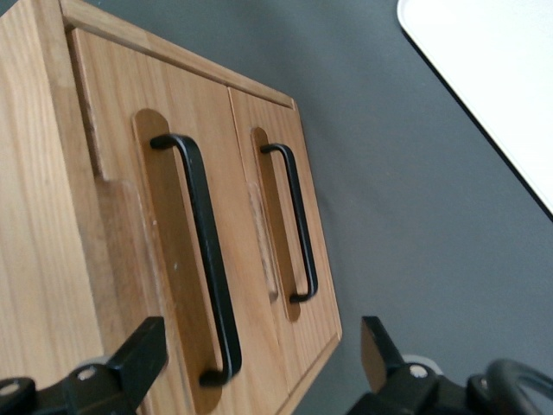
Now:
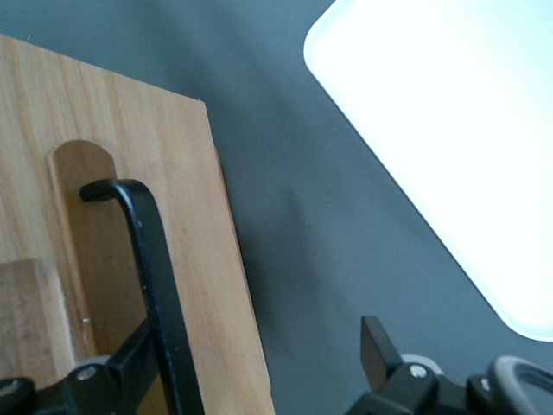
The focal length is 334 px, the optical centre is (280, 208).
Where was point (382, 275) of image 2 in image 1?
[467, 223]
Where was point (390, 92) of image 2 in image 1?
[487, 47]
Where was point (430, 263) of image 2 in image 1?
[518, 210]
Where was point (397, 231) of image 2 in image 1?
[485, 181]
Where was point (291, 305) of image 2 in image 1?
[370, 254]
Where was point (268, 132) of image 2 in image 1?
[356, 88]
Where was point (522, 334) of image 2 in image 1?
out of view
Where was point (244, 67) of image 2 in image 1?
[333, 26]
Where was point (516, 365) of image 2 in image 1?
on the gripper
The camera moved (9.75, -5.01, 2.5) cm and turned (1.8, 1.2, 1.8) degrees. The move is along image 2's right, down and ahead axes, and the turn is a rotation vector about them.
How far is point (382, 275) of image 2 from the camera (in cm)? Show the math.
Match in image 1: (467, 223)
Lens distortion: small
Corrected for the turn = (467, 223) rotated by (-1.8, -1.2, -1.8) degrees = (459, 228)
Disparity in x = 459 - 382 = 77 px
Pixels from centre = 459 - 280 = 179 px
Depth = (focal length · move right - pixels from centre · move ahead) / disparity = (334 · 9.75 - 179 · 2.5) / 77 = (3256.5 - 447.5) / 77 = 2809 / 77 = 36.5 cm
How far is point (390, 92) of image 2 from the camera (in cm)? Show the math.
Match in image 1: (487, 47)
Lens distortion: small
Corrected for the turn = (487, 47) rotated by (-1.8, -1.2, -1.8) degrees = (470, 56)
Disparity in x = 470 - 390 = 80 px
Pixels from centre = 470 - 280 = 190 px
Depth = (focal length · move right - pixels from centre · move ahead) / disparity = (334 · 9.75 - 190 · 2.5) / 80 = (3256.5 - 475) / 80 = 2781.5 / 80 = 34.8 cm
